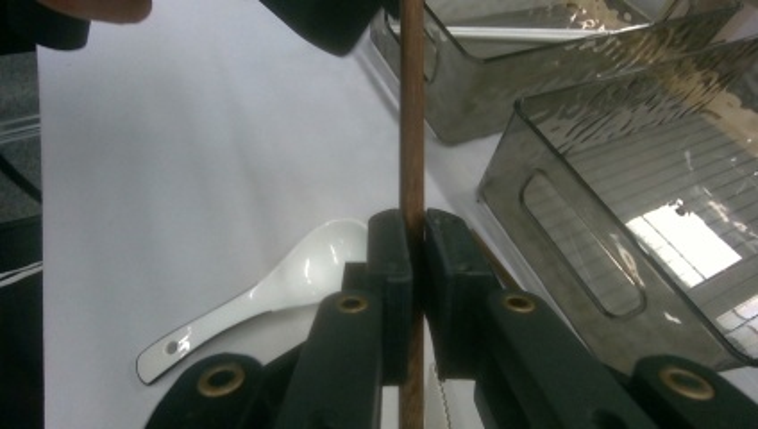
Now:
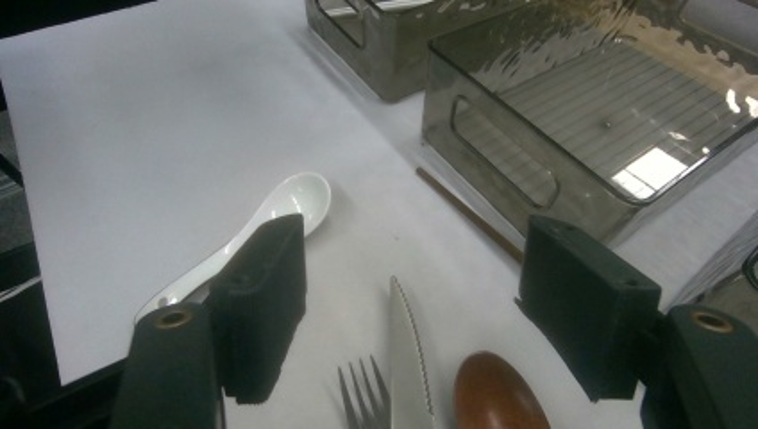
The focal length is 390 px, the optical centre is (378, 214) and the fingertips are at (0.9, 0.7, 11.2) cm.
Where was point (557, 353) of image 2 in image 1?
out of view
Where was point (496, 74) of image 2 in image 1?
[570, 136]
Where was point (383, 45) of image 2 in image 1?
[456, 86]
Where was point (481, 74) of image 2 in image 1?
[558, 135]
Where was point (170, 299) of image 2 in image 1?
[181, 344]
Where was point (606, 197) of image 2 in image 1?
[704, 335]
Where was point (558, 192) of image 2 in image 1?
[643, 310]
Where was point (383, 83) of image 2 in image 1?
[445, 123]
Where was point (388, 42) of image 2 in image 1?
[463, 85]
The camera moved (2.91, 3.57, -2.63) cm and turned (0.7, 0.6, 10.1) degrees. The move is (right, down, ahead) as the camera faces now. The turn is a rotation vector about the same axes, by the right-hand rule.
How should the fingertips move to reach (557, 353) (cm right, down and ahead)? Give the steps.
Match in image 1: out of view, so can't triangulate
Estimated depth ≈ 20.7 cm
Right of the camera = (x - centre x) · depth / focal length = (557 - 378) · 20.7 / 390 = 9.5 cm
Down from the camera = (y - centre y) · depth / focal length = (353 - 214) · 20.7 / 390 = 7.4 cm
Offset = (right, down, depth) - fingertips = (9.5, 7.4, 20.7) - (0.9, 0.7, 11.2) = (8.6, 6.7, 9.5) cm
Between the fingers? no
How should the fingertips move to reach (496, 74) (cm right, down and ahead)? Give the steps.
Match in image 1: (570, 136)
Lens distortion: small
Corrected for the turn = (570, 136) rotated by (-0.7, -0.6, -10.1) degrees = (548, 109)
Disparity in x = 548 - 496 = 52 px
Pixels from centre = 548 - 378 = 170 px
Depth = (focal length · move right - pixels from centre · move ahead) / disparity = (390 · 2.91 - 170 · (-2.63)) / 52 = (1134.9 - (-447.1)) / 52 = 1582 / 52 = 30.4 cm
Right of the camera = (x - centre x) · depth / focal length = (496 - 378) · 30.4 / 390 = 9.2 cm
Down from the camera = (y - centre y) · depth / focal length = (74 - 214) · 30.4 / 390 = -10.9 cm
Offset = (right, down, depth) - fingertips = (9.2, -10.9, 30.4) - (0.9, 0.7, 11.2) = (8.3, -11.6, 19.2) cm
Between the fingers? no
